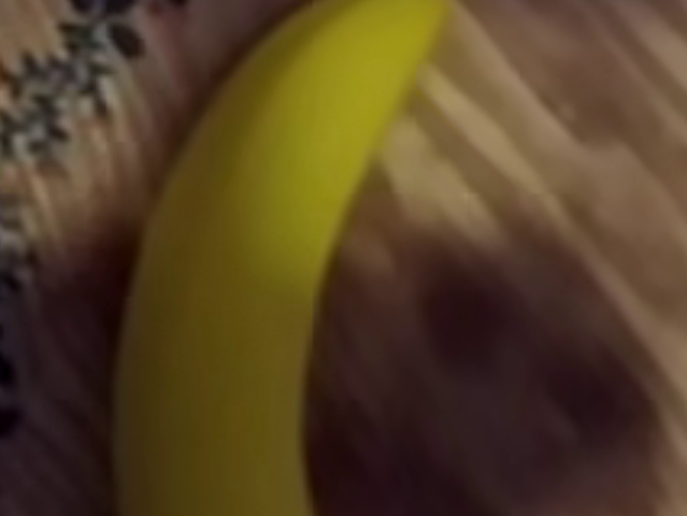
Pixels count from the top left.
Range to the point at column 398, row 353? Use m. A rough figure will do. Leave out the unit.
0.23
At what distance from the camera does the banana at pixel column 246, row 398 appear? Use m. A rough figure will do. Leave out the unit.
0.20
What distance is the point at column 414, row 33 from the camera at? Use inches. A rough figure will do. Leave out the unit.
8
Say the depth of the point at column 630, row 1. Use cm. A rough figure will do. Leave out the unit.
24
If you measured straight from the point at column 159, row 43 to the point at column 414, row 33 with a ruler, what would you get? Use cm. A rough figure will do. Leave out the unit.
5
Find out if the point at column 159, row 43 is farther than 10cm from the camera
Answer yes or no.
Yes
